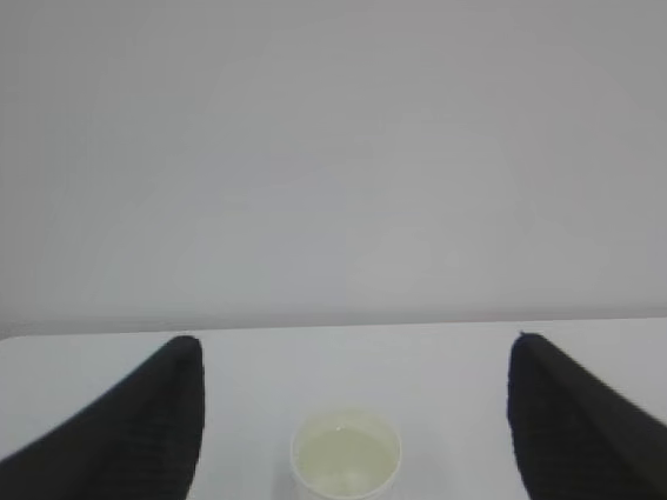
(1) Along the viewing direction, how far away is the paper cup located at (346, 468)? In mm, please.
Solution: 466 millimetres.
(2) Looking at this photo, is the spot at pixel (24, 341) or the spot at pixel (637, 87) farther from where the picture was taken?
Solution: The spot at pixel (24, 341).
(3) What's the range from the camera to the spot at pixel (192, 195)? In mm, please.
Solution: 556 millimetres.
